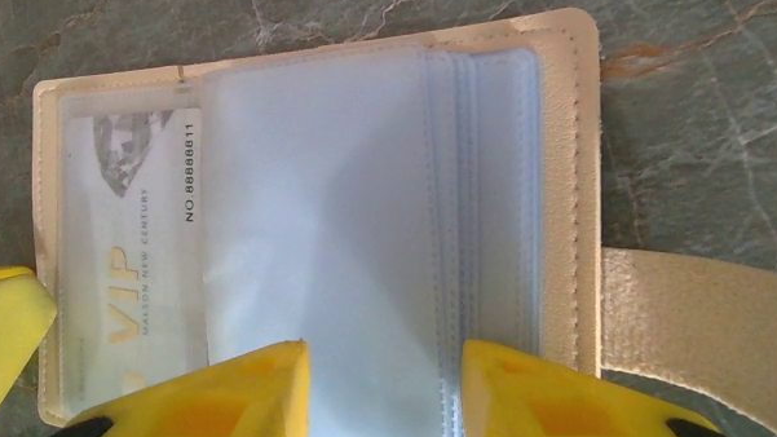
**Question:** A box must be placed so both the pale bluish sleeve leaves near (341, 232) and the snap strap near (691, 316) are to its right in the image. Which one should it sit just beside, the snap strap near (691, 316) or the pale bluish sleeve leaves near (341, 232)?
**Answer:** the pale bluish sleeve leaves

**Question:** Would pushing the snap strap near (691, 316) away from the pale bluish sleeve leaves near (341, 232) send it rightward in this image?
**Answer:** yes

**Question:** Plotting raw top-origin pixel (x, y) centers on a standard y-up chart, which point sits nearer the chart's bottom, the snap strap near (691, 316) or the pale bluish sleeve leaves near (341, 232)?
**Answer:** the pale bluish sleeve leaves

